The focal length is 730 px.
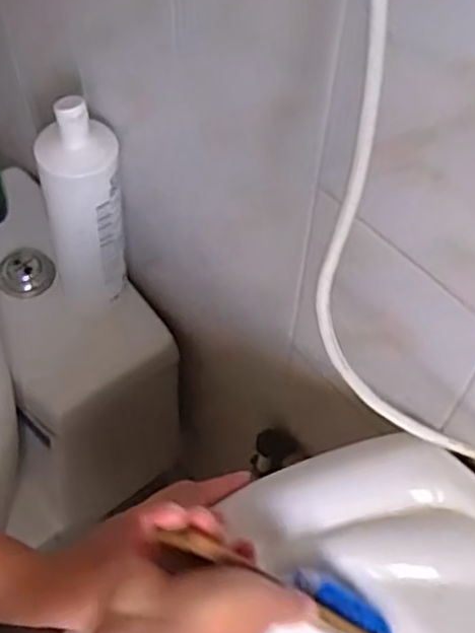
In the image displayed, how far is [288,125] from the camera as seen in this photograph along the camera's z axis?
0.47 metres

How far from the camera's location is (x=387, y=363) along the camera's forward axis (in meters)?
0.52

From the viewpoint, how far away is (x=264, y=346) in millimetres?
689

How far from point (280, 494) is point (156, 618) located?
0.17 meters

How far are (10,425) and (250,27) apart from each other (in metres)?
0.56

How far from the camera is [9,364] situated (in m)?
0.80

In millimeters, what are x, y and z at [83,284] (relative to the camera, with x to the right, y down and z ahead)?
(-163, -34, 772)

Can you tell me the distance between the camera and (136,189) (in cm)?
70.4

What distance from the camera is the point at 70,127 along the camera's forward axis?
61.3cm

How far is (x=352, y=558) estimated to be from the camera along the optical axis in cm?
48.3

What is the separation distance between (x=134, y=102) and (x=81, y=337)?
0.28m

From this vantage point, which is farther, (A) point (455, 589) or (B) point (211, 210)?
(B) point (211, 210)

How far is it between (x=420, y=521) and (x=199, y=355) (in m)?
0.36

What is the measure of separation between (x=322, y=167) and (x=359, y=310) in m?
0.10

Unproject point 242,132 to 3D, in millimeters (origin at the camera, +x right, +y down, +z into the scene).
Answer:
(3, -129, 520)

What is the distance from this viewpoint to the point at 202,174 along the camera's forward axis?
0.61 m

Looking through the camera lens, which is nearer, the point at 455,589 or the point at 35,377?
the point at 455,589

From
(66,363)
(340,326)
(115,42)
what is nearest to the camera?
(340,326)

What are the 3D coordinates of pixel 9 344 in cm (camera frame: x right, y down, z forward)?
(-25.4, 3.1, 80.6)

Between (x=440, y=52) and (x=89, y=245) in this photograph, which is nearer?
(x=440, y=52)

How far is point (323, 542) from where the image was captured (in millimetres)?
486

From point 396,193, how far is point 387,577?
0.25m

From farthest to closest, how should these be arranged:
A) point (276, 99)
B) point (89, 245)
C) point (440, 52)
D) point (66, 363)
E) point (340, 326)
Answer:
point (66, 363), point (89, 245), point (340, 326), point (276, 99), point (440, 52)
